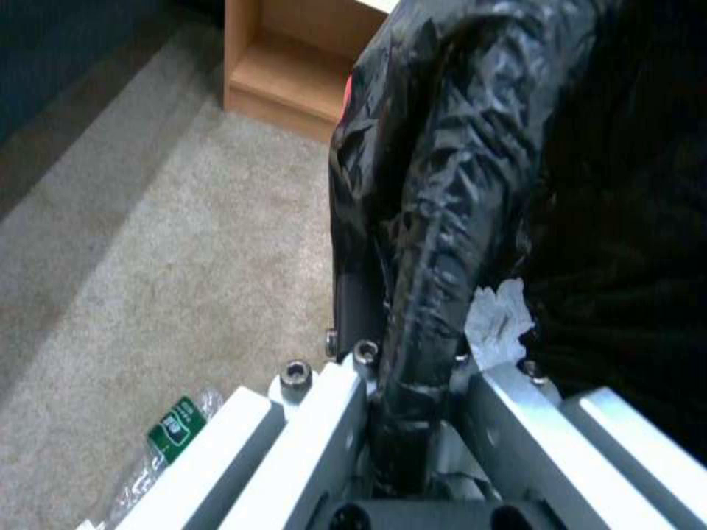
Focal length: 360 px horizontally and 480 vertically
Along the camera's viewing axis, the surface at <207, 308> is 0.585 meters out.
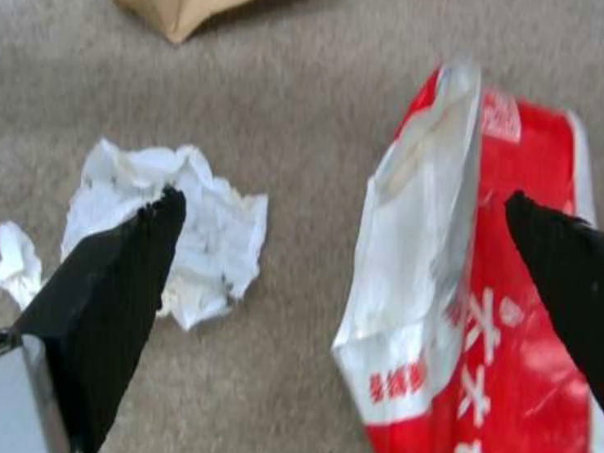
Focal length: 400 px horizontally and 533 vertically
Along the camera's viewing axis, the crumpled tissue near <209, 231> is 0.196 meters out.
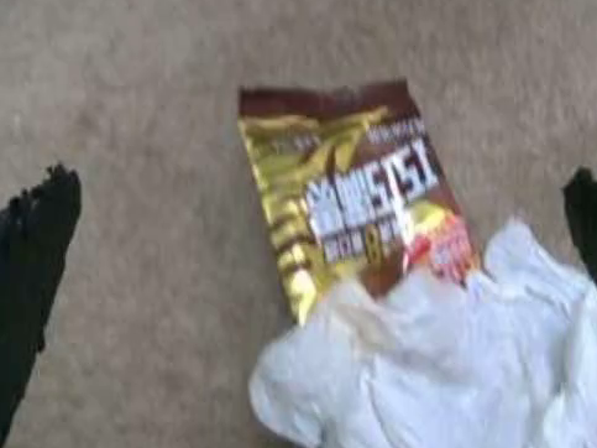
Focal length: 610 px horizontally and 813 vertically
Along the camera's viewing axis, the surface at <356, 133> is 0.232 meters out.
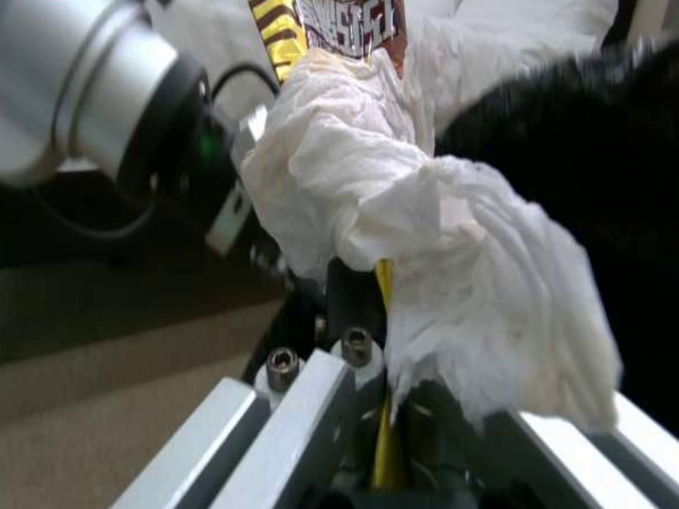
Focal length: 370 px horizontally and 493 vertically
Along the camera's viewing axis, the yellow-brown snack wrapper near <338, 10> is 0.141 meters out.
